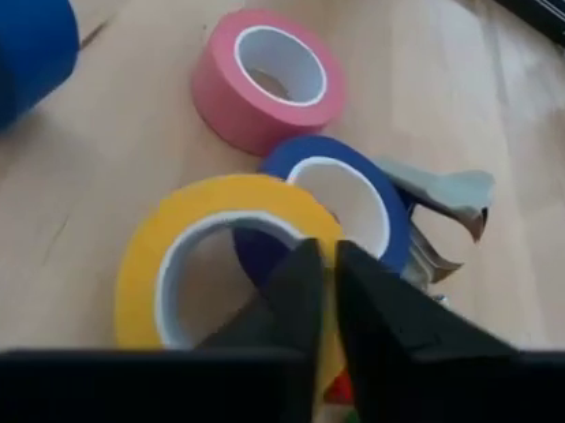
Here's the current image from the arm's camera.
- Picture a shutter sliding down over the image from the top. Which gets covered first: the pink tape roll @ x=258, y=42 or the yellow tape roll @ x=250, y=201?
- the pink tape roll
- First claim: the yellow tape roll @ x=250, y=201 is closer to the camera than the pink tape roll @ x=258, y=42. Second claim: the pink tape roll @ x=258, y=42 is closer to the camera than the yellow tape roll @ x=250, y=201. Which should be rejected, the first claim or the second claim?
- the second claim
